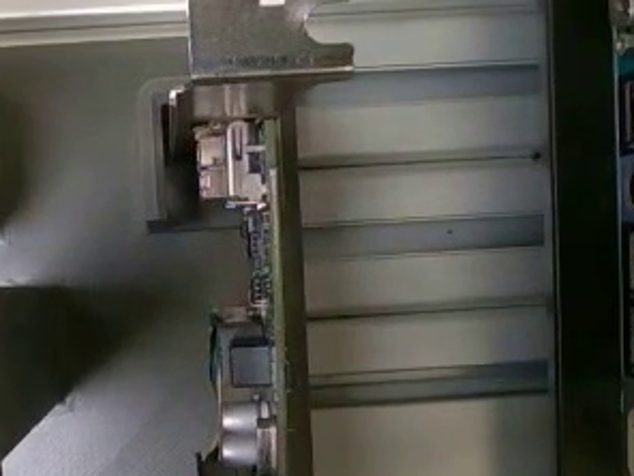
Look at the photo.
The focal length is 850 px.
[request] Judge whether the spot at x=444, y=37 lies more than 15 centimetres away from the camera.
[reply] Yes
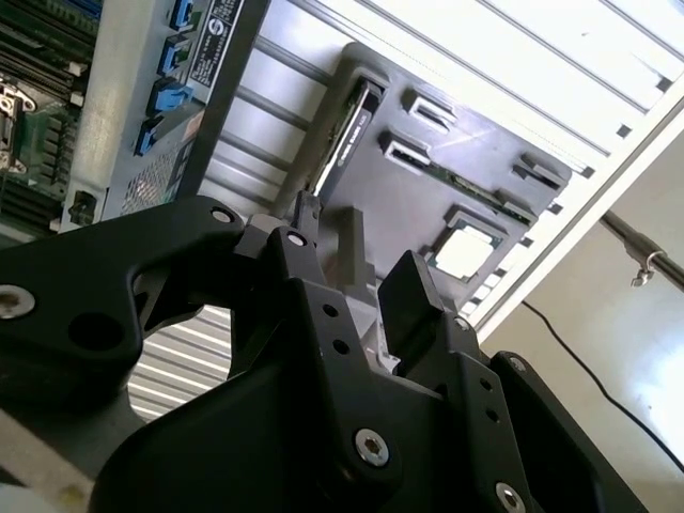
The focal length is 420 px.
[request] Judge whether the thin dark card at pixel x=346, y=128 lies more than 11 centimetres away from the camera.
[reply] Yes
